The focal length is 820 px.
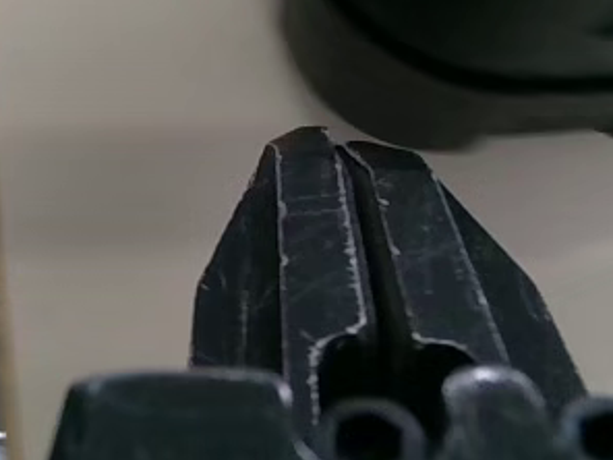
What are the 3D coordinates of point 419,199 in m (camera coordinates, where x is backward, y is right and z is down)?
(-0.083, 0.011, -0.003)

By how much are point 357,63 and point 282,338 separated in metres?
0.069

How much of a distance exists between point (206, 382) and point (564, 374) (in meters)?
0.028

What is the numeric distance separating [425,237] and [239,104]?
75mm

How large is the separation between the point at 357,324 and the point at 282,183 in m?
0.025

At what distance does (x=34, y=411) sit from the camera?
0.118 metres

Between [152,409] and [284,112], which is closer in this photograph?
[152,409]

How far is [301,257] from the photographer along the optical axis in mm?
73

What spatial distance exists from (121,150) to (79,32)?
2.5 centimetres

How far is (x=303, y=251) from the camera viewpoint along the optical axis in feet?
0.240

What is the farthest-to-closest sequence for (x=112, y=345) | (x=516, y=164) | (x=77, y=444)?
(x=516, y=164)
(x=112, y=345)
(x=77, y=444)

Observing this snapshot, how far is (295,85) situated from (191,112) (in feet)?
0.063

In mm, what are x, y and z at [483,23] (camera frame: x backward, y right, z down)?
(-99, 22, -26)

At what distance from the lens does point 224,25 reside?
0.487 ft

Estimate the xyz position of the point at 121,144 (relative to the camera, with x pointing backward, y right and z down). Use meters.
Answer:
(-0.136, -0.031, -0.015)

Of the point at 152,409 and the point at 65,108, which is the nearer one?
the point at 152,409

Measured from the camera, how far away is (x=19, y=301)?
0.124 m

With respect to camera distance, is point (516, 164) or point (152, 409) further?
point (516, 164)

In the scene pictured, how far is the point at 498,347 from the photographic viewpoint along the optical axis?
0.066 meters

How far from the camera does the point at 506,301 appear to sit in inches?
2.74

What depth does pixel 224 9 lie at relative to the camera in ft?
0.492

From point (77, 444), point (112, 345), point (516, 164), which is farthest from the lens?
point (516, 164)

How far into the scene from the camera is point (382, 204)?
0.269ft
